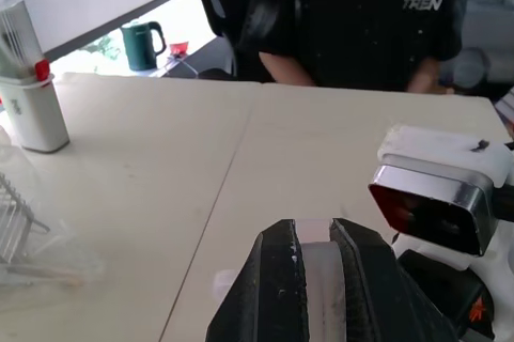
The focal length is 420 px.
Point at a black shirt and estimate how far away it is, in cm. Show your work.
Location: (384, 14)
Endpoints: (248, 17), (462, 17)
Size in pixels = 462 - 248 = 214 px
Real size ≈ 48.8 cm
Depth = focal length * real size / size in pixels = 420 * 48.8 / 214 = 95.8 cm
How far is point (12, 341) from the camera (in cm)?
32.8
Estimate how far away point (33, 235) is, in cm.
38.6
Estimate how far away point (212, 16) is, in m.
1.17
